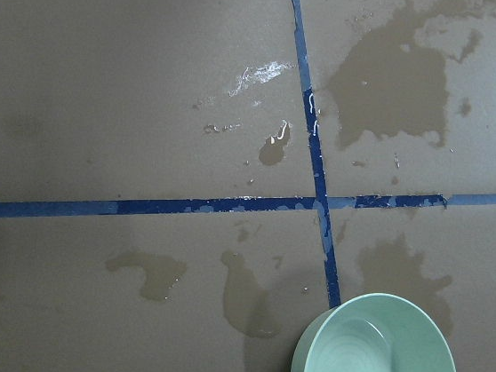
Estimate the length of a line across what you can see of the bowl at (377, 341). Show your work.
Actual size ≈ 10.4 cm
Opposite edges: (300, 340), (444, 340)
Size in pixels = 444 − 300 = 144 px
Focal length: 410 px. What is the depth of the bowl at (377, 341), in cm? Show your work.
Depth = focal length × actual size / size in pixels = 410 × 10.4 / 144 = 29.6 cm
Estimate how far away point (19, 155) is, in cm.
27.5
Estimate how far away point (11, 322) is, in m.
0.251
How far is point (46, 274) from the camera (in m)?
0.264
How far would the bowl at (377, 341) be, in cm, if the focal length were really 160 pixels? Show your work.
Depth = focal length × actual size / size in pixels = 160 × 10.4 / 144 = 11.6 cm
